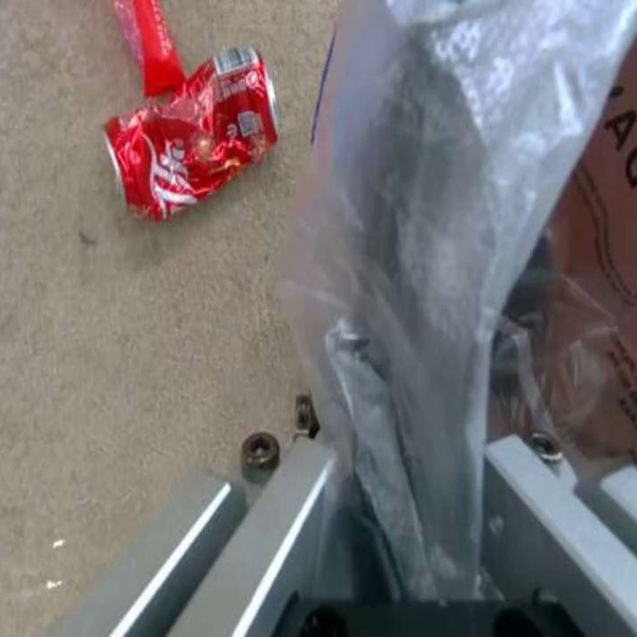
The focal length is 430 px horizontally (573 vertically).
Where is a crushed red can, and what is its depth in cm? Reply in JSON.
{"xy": [191, 132], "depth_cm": 32.8}
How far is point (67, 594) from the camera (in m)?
0.319
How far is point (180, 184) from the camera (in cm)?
33.6
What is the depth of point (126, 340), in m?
0.335
